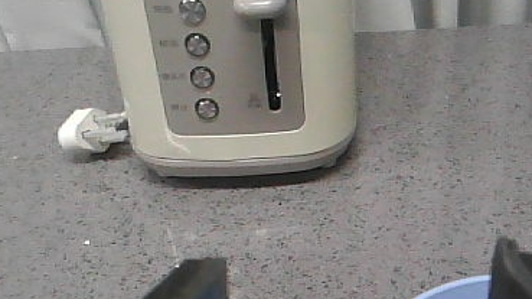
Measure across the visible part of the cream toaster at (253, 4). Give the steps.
Actual size ~ 14.2 cm
Edge pixels: (103, 9), (352, 1)
Apparent size = sqrt((352 - 103)**2 + (9 - 1)**2) = 249 px
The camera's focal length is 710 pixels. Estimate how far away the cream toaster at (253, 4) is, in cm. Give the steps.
Depth = focal length * actual size / apparent size = 710 * 14.2 / 249 = 40.5 cm
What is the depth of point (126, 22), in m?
0.399
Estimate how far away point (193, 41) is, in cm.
39.9
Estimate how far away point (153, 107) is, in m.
0.426
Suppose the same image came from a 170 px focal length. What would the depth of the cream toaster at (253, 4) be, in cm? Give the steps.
Depth = focal length * actual size / apparent size = 170 * 14.2 / 249 = 9.7 cm
